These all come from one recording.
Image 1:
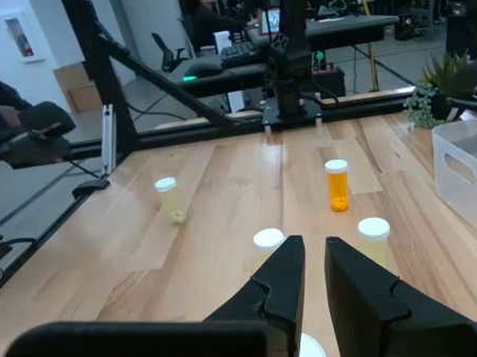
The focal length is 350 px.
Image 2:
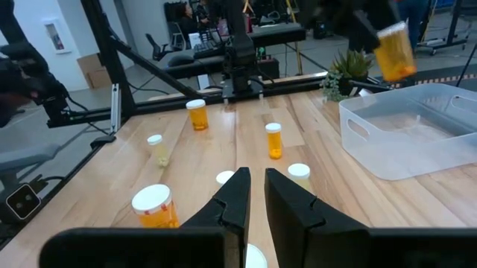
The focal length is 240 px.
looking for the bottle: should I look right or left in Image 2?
left
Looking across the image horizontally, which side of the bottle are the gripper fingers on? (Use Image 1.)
right
